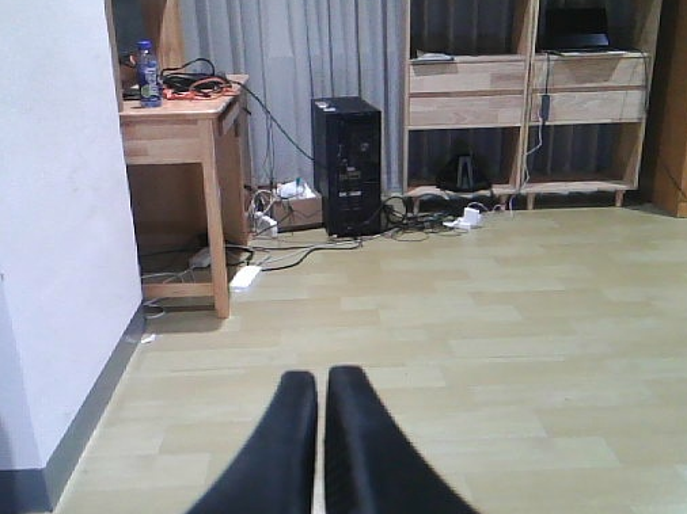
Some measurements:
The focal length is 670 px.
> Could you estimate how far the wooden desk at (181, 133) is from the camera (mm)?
2139
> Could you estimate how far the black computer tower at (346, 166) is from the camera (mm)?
3044
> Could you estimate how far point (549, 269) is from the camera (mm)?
2754
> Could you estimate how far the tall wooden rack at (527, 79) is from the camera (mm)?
3253
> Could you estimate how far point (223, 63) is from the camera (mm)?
3555
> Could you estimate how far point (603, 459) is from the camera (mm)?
1611
